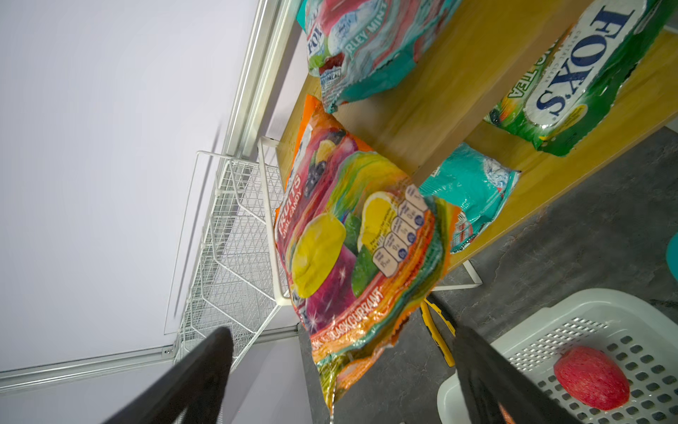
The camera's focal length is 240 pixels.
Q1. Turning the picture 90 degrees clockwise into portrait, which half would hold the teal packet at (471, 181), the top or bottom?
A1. bottom

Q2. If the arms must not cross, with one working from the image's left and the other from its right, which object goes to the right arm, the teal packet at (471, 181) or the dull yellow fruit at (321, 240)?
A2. the teal packet

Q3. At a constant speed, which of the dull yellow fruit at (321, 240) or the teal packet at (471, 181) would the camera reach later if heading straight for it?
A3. the teal packet

